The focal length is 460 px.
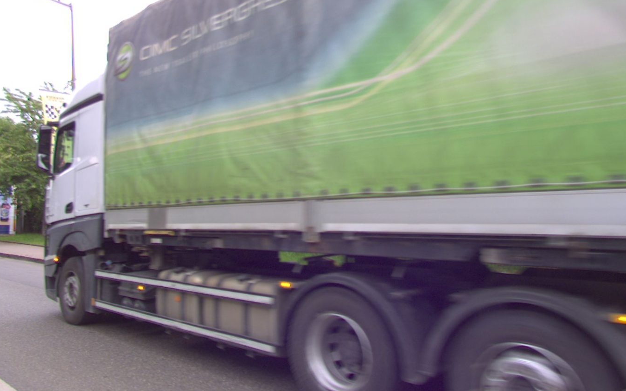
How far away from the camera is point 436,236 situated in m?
2.95

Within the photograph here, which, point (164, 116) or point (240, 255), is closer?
point (164, 116)

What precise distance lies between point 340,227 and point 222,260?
6.44 ft

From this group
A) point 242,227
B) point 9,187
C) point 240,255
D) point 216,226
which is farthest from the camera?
point 9,187

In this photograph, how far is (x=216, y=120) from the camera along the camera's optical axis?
4396mm

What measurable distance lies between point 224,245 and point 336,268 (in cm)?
162

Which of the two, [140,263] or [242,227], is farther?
[140,263]

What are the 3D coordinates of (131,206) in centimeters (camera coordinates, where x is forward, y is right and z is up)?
(561, -220, -13)

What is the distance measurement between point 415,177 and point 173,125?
9.51 ft

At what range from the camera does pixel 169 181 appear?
4913 mm

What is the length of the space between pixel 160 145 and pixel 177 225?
0.86 metres

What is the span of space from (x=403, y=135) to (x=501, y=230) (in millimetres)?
891

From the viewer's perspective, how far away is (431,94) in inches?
119

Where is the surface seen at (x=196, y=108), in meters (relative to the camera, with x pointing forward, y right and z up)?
(4.61, -1.15, 0.84)

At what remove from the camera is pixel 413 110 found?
3.10m

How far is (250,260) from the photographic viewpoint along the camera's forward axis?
518 cm

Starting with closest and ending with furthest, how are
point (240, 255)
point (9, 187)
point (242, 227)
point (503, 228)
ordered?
point (503, 228)
point (242, 227)
point (240, 255)
point (9, 187)

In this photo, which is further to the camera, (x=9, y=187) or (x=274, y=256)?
(x=9, y=187)

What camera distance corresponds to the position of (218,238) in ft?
14.9

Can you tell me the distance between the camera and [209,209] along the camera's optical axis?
4.47 metres

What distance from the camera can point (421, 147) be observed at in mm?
3062

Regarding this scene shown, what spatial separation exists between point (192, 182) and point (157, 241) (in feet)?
2.96

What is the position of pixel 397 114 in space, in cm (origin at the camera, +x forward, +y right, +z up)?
(316, 58, 54)
